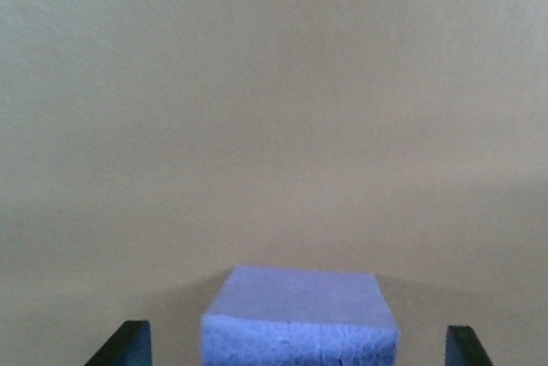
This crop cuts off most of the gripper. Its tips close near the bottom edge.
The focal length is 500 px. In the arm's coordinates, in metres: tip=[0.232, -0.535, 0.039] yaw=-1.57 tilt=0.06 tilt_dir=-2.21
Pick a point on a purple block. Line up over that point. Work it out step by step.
Purple block: at (299, 343)
Where the gripper would land: (299, 350)
Error right in the image ≈ 0.000 m
Error up in the image ≈ 0.010 m
Image right, in the arm's axes = (cos(yaw), sin(yaw)) = (cos(-1.57), sin(-1.57)) = (0.001, -1.000)
Image up, in the arm's axes = (-sin(yaw), cos(yaw)) = (1.000, 0.001)
Move = error right × image right + error up × image up = 0.000 × (0.001, -1.000) + 0.010 × (1.000, 0.001) = (0.010, 0.000) m
Goal = tip + move = (0.232, -0.535) + (0.010, 0.000) = (0.242, -0.535) m
Distance to move = √(0.010² + 0.000²) = 0.010 m
Lined up to begin with (within 0.02 m)? 0.010 < 0.02, so yes
